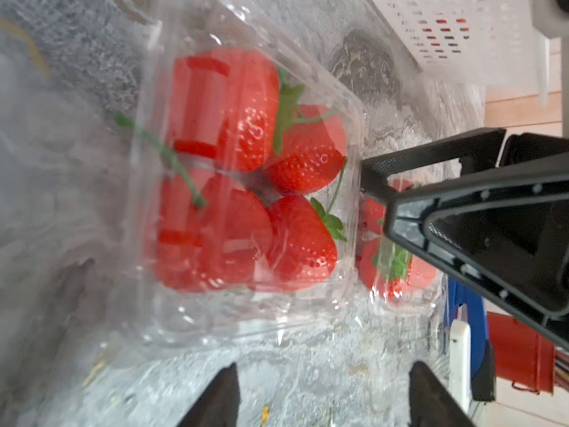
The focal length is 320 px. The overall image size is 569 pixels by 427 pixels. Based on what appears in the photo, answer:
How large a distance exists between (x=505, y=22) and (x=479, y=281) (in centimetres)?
16.5

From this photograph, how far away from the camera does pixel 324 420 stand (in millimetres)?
200

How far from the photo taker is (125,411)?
0.116 m

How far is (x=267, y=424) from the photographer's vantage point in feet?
0.539

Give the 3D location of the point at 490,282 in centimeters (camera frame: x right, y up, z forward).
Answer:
(8.1, -2.5, 11.7)

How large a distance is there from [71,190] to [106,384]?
0.059 meters

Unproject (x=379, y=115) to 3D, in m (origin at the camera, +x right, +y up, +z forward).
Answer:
(0.076, 0.073, 0.241)

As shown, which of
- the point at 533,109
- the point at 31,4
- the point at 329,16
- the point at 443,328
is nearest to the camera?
the point at 31,4

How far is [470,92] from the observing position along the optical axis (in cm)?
46.7

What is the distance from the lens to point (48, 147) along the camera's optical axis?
98mm

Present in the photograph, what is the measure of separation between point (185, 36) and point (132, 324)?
99 mm

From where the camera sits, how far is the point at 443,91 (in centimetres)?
35.9

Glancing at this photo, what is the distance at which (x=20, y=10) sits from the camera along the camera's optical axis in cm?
9.2

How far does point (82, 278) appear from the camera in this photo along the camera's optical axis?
105mm

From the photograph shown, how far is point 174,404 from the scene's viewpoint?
0.128 meters

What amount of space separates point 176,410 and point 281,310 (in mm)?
59

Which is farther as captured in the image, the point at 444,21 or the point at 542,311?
the point at 444,21

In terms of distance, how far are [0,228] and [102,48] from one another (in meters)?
0.056

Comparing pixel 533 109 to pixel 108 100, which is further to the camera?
pixel 533 109

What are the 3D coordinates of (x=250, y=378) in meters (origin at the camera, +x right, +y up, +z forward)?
(-0.015, -0.071, 0.155)

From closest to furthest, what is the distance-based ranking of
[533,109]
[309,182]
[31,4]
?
1. [31,4]
2. [309,182]
3. [533,109]

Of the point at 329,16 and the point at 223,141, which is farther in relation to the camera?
the point at 329,16
